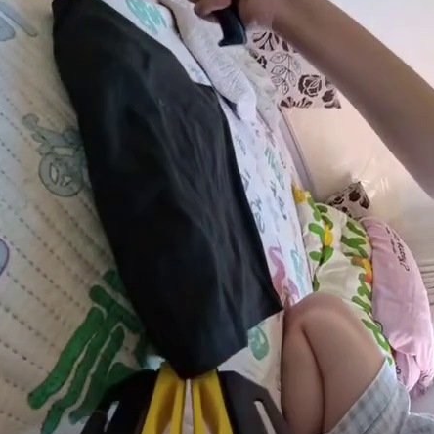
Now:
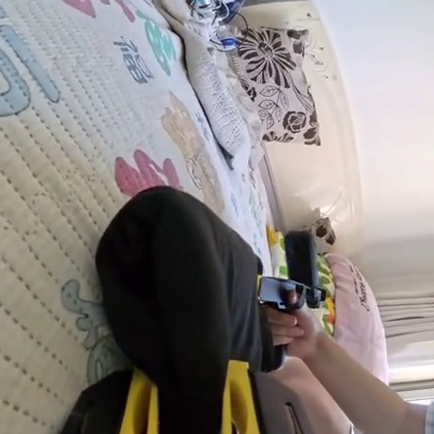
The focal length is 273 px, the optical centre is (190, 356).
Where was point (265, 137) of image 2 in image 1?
[283, 102]
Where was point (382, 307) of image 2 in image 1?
[424, 272]
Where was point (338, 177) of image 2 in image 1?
[365, 140]
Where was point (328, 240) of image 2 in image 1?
[363, 205]
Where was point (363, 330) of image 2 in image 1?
[403, 291]
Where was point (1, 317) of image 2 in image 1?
out of view
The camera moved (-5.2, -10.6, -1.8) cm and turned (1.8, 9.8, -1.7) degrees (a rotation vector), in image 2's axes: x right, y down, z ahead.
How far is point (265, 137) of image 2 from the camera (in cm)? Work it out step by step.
Match in image 1: (283, 102)
Lens distortion: too large to triangulate
Depth ≈ 105.4 cm
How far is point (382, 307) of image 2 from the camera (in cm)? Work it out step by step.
Match in image 1: (424, 272)
Lens distortion: too large to triangulate
Depth ≈ 160.4 cm
